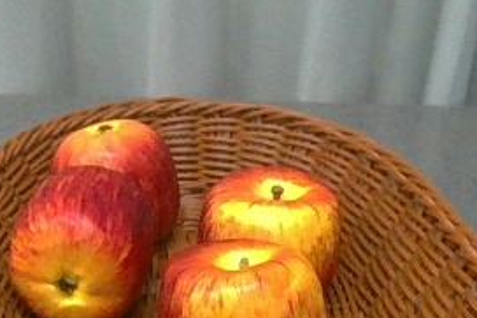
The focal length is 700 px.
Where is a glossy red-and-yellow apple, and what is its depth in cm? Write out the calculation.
Location: (128, 146)
Endpoints: (76, 131), (179, 198)
Span in pixels = √((179 − 76)² + (198 − 131)²) = 123 px
Physical span ≈ 6.8 cm
Depth = focal length × physical span ÷ span in pixels = 700 × 6.8 ÷ 123 = 38.7 cm
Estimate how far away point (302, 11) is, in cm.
62.9
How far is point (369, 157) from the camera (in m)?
0.389
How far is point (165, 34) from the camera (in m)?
0.628
